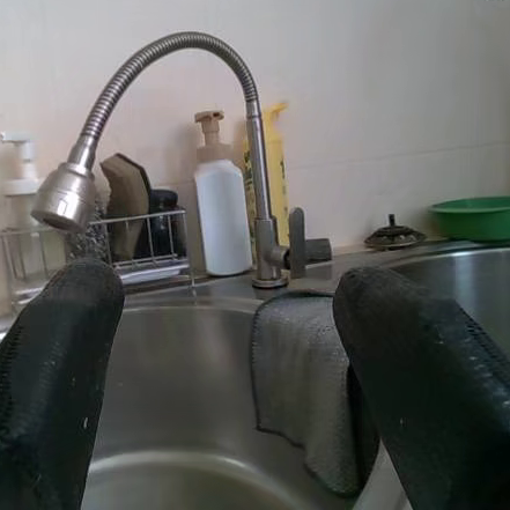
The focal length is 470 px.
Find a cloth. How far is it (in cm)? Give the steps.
Location: (301, 383)
Opposite edges: (290, 291), (314, 474)
Apparent size = √((314 - 290)² + (474 - 291)²) = 185 px
Real size ≈ 15.6 cm
Depth = focal length · real size / apparent size = 470 · 15.6 / 185 = 39.6 cm
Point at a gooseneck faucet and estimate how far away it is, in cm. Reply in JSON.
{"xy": [170, 43], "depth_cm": 42.1}
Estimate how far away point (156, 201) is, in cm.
52.0
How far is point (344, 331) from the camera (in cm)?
10.1
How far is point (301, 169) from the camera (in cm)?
61.9
